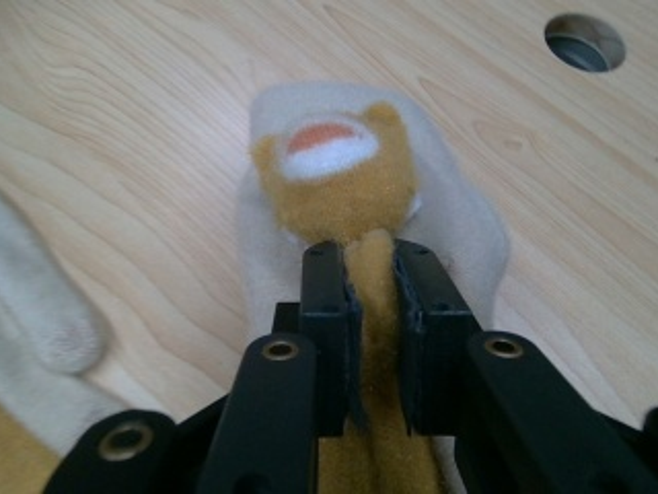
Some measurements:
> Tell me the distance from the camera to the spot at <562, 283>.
20.4 centimeters
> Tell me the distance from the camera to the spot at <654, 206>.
22.5 centimeters
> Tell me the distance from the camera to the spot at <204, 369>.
17.6 centimeters
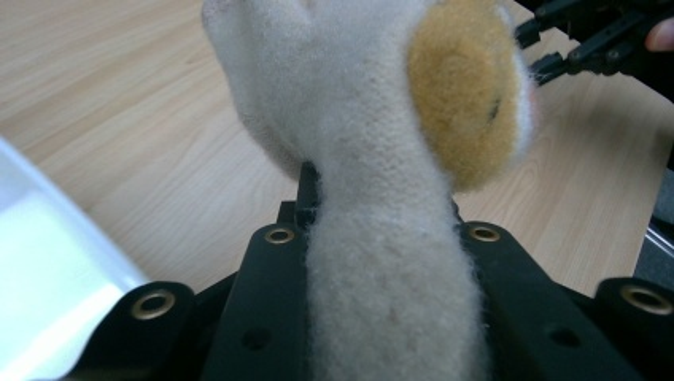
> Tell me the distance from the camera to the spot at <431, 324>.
6.0 centimeters
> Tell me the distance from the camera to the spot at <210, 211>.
25.3 centimeters
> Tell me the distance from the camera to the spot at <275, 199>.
26.7 centimeters
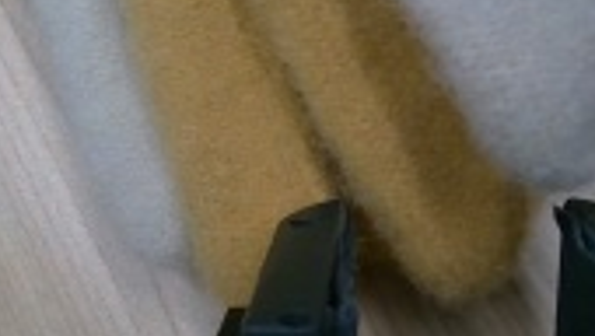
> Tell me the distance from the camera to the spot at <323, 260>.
8.0 centimeters
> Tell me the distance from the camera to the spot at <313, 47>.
11.6 centimeters
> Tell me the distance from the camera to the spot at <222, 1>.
12.7 centimeters
